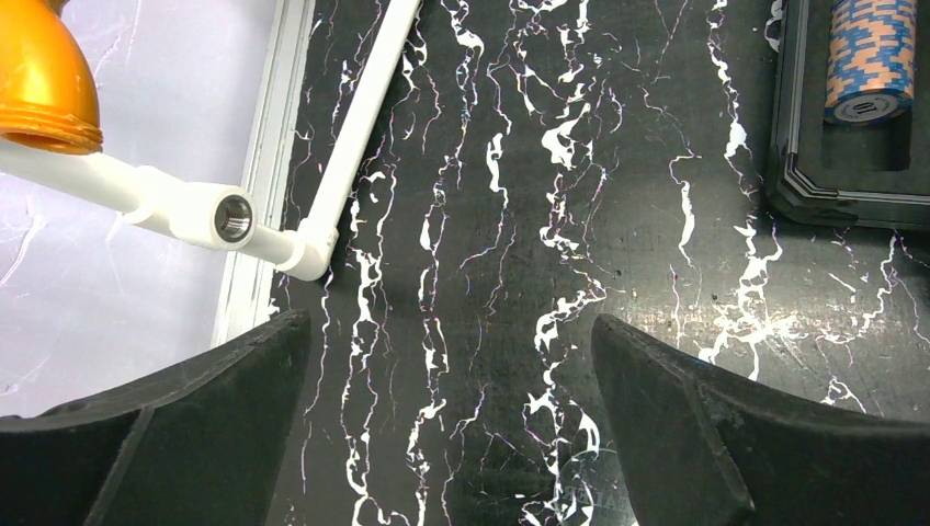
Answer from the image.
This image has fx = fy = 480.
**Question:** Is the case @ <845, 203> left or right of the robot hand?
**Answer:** right

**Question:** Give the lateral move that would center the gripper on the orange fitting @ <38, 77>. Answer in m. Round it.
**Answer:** left by 0.09 m

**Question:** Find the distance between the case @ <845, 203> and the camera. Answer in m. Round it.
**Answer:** 0.27 m

